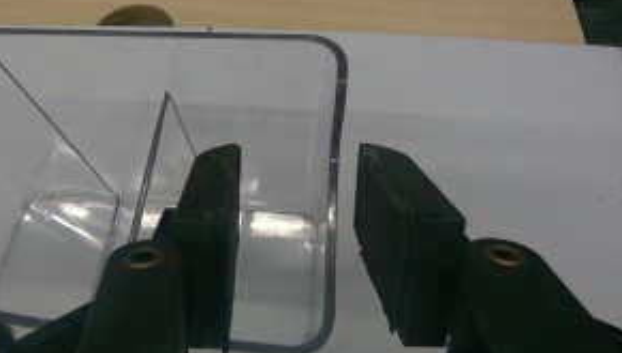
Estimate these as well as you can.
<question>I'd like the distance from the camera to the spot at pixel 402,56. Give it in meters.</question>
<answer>Looks like 0.223 meters.</answer>
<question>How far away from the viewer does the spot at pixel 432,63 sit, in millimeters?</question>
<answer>The spot at pixel 432,63 sits about 221 millimeters away.</answer>
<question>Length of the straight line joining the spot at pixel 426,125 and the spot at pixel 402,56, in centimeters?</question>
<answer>I get 3.8 centimeters.</answer>
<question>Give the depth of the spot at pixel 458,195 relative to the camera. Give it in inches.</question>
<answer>About 7.6 inches.</answer>
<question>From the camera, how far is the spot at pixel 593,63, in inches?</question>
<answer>The spot at pixel 593,63 sits about 8.8 inches away.</answer>
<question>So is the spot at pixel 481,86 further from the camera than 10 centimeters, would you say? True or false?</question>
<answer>True</answer>
